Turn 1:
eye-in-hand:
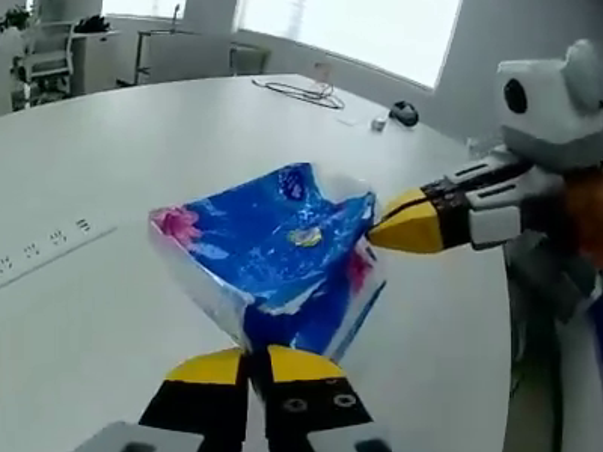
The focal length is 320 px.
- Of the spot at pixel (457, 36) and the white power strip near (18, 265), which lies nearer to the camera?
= white power strip near (18, 265)
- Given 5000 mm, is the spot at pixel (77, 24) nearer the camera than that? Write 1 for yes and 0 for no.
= 1
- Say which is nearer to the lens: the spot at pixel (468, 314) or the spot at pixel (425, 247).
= spot at pixel (425, 247)
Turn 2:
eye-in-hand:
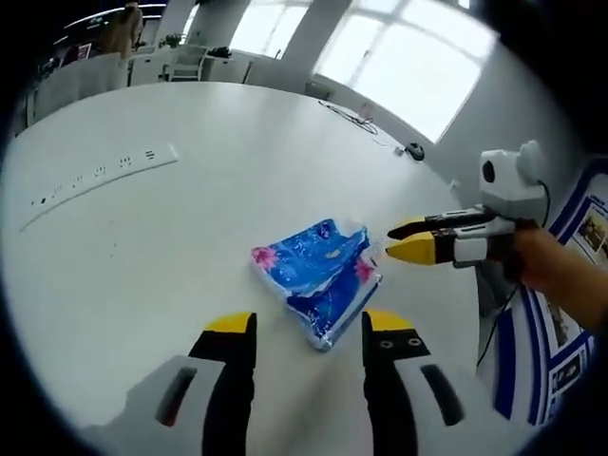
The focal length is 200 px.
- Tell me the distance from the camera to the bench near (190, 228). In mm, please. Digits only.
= 174
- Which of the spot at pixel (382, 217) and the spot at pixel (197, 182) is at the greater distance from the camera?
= spot at pixel (382, 217)
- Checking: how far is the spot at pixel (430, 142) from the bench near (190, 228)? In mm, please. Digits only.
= 2135
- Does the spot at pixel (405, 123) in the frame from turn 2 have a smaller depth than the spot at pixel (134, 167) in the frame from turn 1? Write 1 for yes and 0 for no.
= 0
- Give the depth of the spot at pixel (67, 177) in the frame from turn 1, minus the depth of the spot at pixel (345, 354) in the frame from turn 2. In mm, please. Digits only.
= 259
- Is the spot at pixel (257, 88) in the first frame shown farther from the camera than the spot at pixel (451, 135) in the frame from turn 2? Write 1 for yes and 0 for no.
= 0
